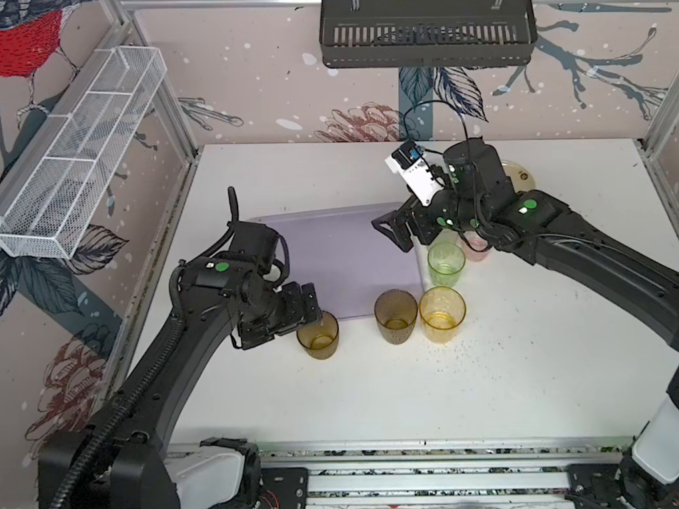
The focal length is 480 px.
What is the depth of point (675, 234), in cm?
106.9
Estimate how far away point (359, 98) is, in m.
1.169
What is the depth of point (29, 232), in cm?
68.9
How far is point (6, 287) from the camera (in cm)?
70.5
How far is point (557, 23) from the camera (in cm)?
102.2
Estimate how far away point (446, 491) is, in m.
0.761
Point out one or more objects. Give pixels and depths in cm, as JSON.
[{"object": "amber yellow glass", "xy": [441, 310], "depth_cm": 92.9}, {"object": "black hanging wire basket", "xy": [425, 34], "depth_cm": 105.9}, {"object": "white wire mesh shelf", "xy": [78, 150], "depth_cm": 79.7}, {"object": "bright green glass", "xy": [445, 262], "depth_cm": 98.9}]
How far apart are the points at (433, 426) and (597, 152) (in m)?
0.772
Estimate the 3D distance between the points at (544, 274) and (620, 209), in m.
0.623
